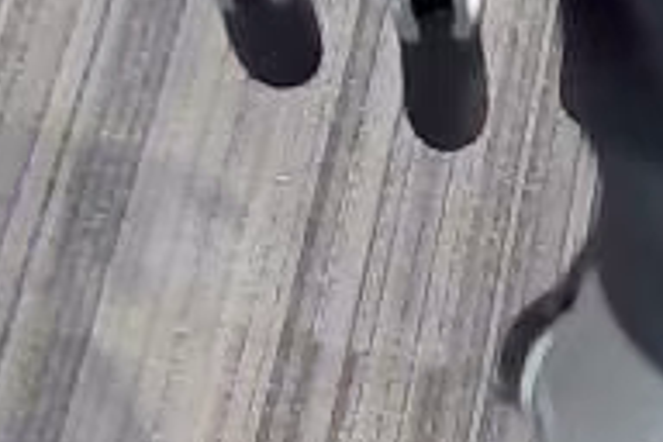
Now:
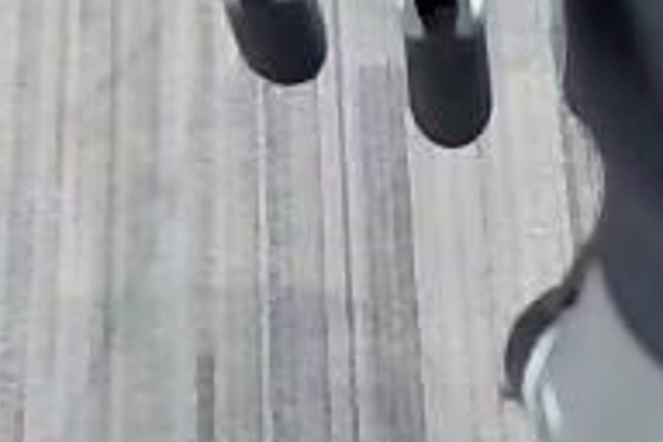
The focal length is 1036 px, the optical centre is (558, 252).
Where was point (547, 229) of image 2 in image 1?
[291, 178]
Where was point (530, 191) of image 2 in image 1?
[288, 137]
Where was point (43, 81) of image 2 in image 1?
out of view
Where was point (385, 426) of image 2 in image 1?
[43, 320]
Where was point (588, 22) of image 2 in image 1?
on the gripper
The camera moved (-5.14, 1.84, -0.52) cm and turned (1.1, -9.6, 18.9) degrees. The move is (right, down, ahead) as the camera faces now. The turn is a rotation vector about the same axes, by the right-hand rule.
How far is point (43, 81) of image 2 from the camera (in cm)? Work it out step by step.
Same point in image 1: out of view, so can't triangulate
Depth ~ 61.7 cm
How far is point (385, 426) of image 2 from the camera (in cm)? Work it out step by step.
Same point in image 1: (43, 320)
Lens distortion: small
With the camera's turn undone = (43, 320) rotated by (-1.1, 9.6, -18.9) degrees = (289, 461)
Shift in x = 289 - 385 = -96 px
Pixels from centre = 289 - 558 = -269 px
Depth = (focal length * move right - pixels from centre * move ahead) / shift = (1036 * (-5.14) - (-269) * (-0.52)) / (-96) = (-5325.04 - 139.88) / (-96) = -5464.92 / (-96) = 56.9 cm
